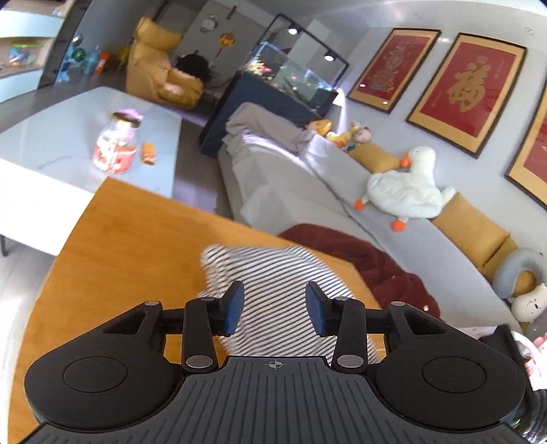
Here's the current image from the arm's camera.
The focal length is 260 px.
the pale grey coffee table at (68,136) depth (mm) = 561
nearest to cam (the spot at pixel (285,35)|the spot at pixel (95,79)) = spot at pixel (95,79)
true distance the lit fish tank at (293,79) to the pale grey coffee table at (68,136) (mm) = 2276
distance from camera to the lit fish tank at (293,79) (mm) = 2297
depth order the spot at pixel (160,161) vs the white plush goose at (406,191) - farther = white plush goose at (406,191)
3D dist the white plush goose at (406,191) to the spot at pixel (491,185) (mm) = 542
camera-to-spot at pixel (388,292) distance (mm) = 604
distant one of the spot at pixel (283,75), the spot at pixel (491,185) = spot at pixel (283,75)
